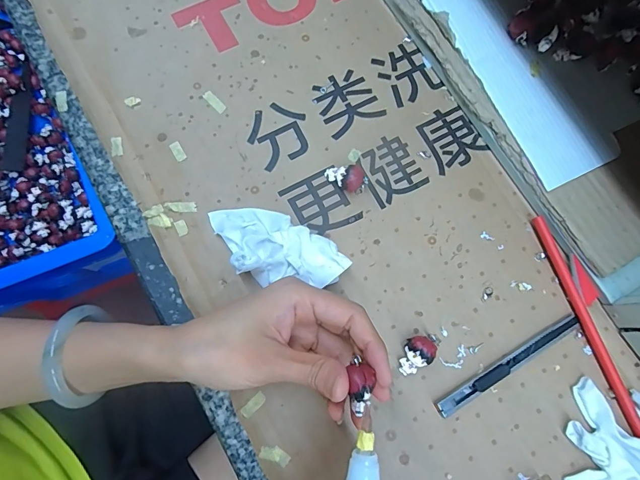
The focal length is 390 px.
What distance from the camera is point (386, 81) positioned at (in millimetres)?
323

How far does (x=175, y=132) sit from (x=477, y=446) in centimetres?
31.8

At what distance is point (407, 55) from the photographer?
0.330m

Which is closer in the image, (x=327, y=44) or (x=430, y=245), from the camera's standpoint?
(x=430, y=245)

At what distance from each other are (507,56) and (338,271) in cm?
22.4

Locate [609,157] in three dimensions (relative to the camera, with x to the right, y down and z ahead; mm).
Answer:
(225, -64, 300)

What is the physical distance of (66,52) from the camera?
1.023ft

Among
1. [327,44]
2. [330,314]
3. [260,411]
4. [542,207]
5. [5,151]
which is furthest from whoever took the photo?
[5,151]

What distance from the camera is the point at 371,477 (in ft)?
0.617

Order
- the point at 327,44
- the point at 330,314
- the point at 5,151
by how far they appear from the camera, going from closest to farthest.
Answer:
1. the point at 330,314
2. the point at 327,44
3. the point at 5,151

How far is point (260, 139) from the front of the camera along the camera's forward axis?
0.995 feet

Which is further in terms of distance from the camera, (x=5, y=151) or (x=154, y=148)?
(x=5, y=151)

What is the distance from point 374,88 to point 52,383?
32.1cm

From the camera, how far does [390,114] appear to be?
0.316 metres

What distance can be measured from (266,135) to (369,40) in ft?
0.411

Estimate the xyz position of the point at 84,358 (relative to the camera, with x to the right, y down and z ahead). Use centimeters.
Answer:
(-14.7, 7.4, 24.2)

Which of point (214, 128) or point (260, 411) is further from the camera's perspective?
point (214, 128)

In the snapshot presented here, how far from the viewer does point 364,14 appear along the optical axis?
13.19 inches

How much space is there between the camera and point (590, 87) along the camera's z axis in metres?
0.310

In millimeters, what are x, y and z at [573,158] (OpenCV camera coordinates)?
(195, -63, 297)

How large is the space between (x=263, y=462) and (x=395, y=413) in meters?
0.094

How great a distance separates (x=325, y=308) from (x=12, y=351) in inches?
8.33

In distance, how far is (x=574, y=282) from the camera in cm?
29.2
